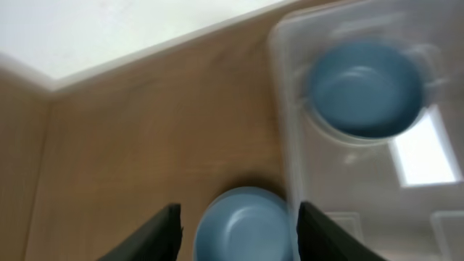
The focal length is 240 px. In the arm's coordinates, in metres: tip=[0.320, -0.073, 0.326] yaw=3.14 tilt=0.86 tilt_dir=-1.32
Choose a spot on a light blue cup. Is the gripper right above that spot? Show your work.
Light blue cup: pixel (365, 90)
Spot straight below the gripper: (287, 220)
Offset right in the image ≈ 0.144 m
Offset up in the image ≈ 0.196 m
Image right, in the arm's axes = (cos(yaw), sin(yaw)) = (cos(3.14), sin(3.14)) = (-1.000, 0.002)
Image up, in the arm's axes = (-sin(yaw), cos(yaw)) = (-0.002, -1.000)
Move = offset right * image right + offset up * image up = 0.144 * (-1.000, 0.002) + 0.196 * (-0.002, -1.000) = (-0.144, -0.196) m
Target = tip + move = (0.320, -0.073) + (-0.144, -0.196) = (0.176, -0.269) m
Length of the move = sqrt((-0.144)^2 + (-0.196)^2) = 0.243 m
Lined up (within 0.02 m)? 0.243 >= 0.02, so no
